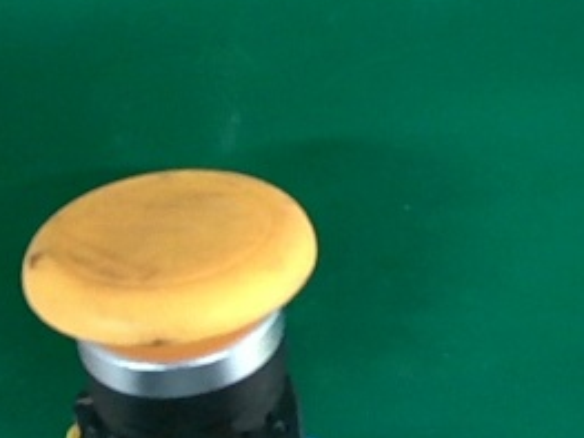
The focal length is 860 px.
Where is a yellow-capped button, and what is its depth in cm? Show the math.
Position in the image: (165, 263)
Endpoints: (25, 290), (315, 241)
Size in the image = √((315 − 25)² + (290 − 241)²) = 294 px
Physical size ≈ 3.7 cm
Depth = focal length × physical size / size in the image = 860 × 3.7 / 294 = 10.8 cm
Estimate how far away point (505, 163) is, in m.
0.160
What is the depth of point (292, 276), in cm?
11.1
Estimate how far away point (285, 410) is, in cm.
13.1
